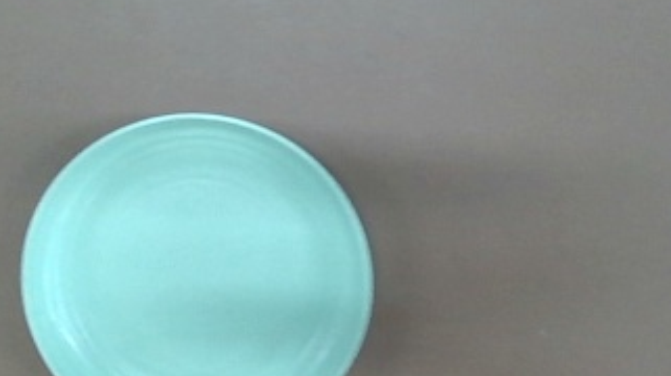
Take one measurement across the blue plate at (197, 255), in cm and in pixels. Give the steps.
Physical size: about 19.9 cm
Opposite edges: (21, 280), (371, 280)
Apparent size = 371 - 21 = 350 px
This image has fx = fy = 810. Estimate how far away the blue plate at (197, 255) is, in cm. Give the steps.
Distance = focal length * physical size / apparent size = 810 * 19.9 / 350 = 46.1 cm
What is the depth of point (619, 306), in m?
0.492
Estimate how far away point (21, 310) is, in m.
0.490
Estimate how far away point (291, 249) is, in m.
0.477
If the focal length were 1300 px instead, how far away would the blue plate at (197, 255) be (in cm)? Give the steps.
Distance = focal length * physical size / apparent size = 1300 * 19.9 / 350 = 73.9 cm
